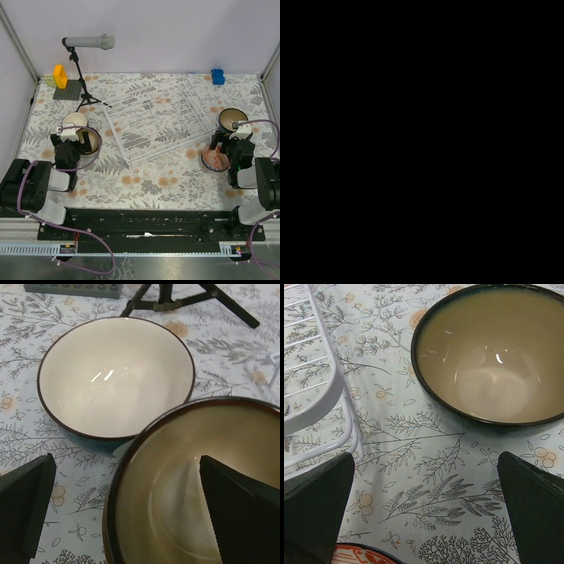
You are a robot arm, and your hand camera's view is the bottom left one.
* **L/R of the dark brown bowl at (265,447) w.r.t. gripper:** right
